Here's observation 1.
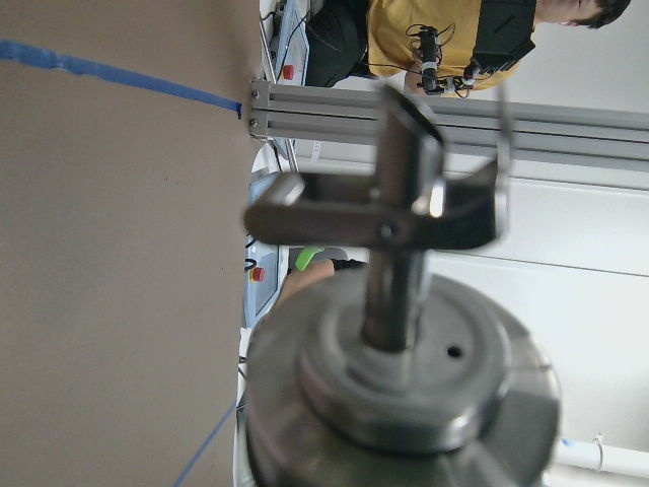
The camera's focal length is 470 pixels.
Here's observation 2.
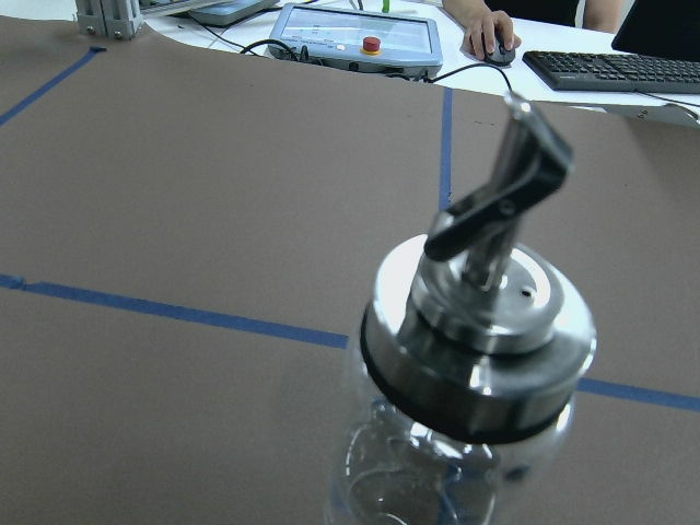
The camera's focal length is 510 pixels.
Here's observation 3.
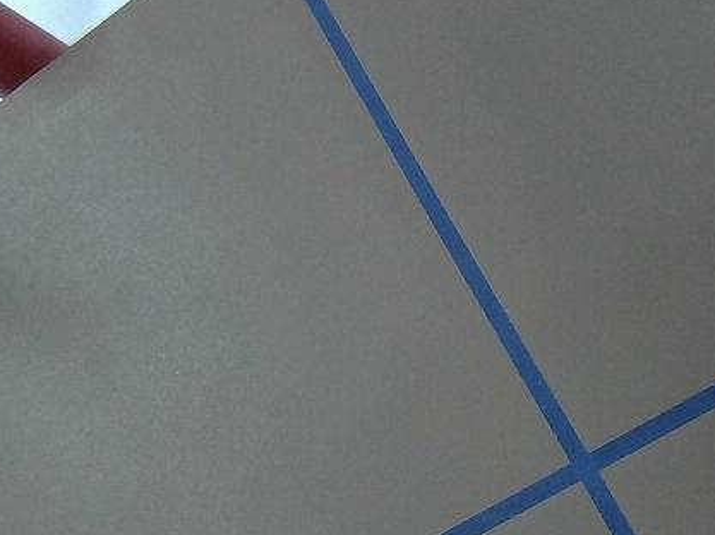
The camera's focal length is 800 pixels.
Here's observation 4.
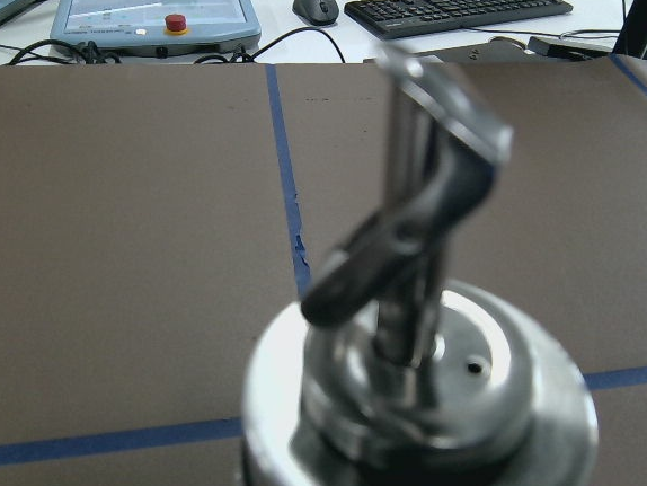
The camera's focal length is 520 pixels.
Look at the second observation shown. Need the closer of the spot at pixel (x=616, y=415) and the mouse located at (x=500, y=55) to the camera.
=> spot at pixel (x=616, y=415)
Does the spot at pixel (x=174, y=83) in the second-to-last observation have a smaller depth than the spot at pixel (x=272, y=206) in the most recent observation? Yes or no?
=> No
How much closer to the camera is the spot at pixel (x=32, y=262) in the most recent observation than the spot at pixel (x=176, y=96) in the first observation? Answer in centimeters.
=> 7
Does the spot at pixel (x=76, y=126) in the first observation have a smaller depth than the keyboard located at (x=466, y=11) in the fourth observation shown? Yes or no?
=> Yes
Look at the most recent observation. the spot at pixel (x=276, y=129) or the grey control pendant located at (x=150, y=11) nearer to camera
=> spot at pixel (x=276, y=129)
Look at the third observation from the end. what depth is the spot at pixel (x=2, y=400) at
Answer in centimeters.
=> 26
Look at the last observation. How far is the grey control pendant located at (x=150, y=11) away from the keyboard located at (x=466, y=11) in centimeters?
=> 54
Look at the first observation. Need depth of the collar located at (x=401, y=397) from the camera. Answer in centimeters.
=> 13
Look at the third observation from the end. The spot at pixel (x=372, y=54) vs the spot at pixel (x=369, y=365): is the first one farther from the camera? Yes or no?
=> Yes
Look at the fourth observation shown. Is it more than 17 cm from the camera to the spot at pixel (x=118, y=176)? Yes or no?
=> Yes
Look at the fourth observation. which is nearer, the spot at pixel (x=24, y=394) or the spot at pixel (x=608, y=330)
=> spot at pixel (x=24, y=394)
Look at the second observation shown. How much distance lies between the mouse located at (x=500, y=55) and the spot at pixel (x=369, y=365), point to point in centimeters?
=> 95
